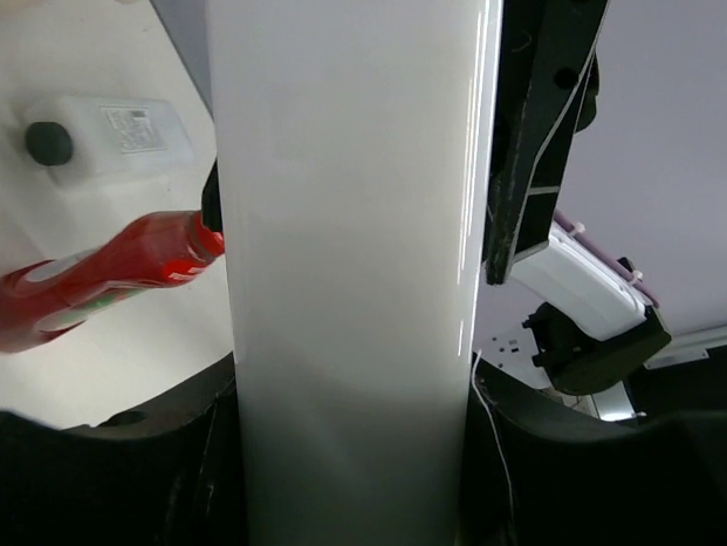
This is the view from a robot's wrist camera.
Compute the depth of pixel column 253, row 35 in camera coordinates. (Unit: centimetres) ~7.1cm
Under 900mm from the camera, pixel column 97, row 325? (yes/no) yes
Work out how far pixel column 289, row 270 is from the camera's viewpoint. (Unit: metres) ~0.081m
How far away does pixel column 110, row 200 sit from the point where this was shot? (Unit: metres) ~0.455m
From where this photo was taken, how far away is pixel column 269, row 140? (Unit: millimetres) ~75mm
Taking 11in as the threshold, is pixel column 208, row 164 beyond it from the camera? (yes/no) yes
